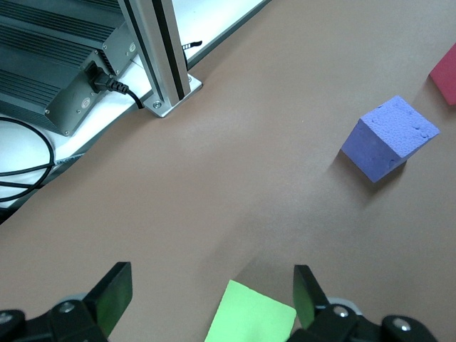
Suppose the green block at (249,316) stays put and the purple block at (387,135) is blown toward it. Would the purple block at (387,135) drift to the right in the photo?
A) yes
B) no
B
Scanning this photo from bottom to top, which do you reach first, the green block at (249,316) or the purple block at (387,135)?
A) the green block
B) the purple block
A
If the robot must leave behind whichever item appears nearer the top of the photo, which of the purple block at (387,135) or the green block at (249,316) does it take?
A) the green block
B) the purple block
A
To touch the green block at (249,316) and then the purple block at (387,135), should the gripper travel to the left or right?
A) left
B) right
B
